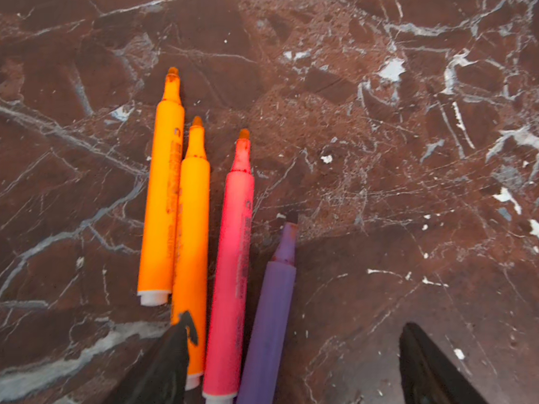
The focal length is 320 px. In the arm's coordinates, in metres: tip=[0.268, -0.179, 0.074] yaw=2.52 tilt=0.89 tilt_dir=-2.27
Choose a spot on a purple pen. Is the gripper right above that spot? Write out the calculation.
Purple pen: pixel (269, 331)
Going straight down, the gripper lands at: (281, 334)
Error right in the picture: about -0.006 m
Error up in the picture: about 0.001 m
Picture right, in the arm's axes = (cos(yaw), sin(yaw)) = (cos(2.52), sin(2.52)) = (-0.813, 0.582)
Picture up, in the arm's axes = (-sin(yaw), cos(yaw)) = (-0.582, -0.813)
Move = error right * picture right + error up * picture up = -0.006 * (-0.813, 0.582) + 0.001 * (-0.582, -0.813) = (0.004, -0.004) m
Goal = tip + move = (0.268, -0.179) + (0.004, -0.004) = (0.272, -0.183) m
Distance to move = sqrt(0.004^2 + (-0.004)^2) = 0.006 m
Lined up (within 0.02 m)? 0.006 < 0.02, so yes
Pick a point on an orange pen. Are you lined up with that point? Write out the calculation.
Orange pen: pixel (158, 249)
Going straight down, the gripper lands at: (281, 334)
Error right in the picture: about -0.059 m
Error up in the picture: about 0.034 m
Picture right, in the arm's axes = (cos(yaw), sin(yaw)) = (cos(2.52), sin(2.52)) = (-0.813, 0.582)
Picture up, in the arm's axes = (-sin(yaw), cos(yaw)) = (-0.582, -0.813)
Move = error right * picture right + error up * picture up = -0.059 * (-0.813, 0.582) + 0.034 * (-0.582, -0.813) = (0.028, -0.062) m
Goal = tip + move = (0.268, -0.179) + (0.028, -0.062) = (0.296, -0.241) m
Distance to move = sqrt(0.028^2 + (-0.062)^2) = 0.068 m
Lined up (within 0.02 m)? 0.068 >= 0.02, so no
